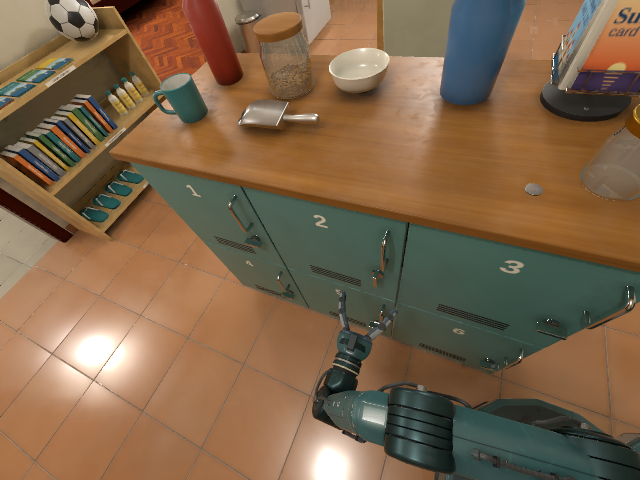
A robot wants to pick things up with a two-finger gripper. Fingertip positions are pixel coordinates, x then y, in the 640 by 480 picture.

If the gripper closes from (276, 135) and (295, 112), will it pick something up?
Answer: Yes

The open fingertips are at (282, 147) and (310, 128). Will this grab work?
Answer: No

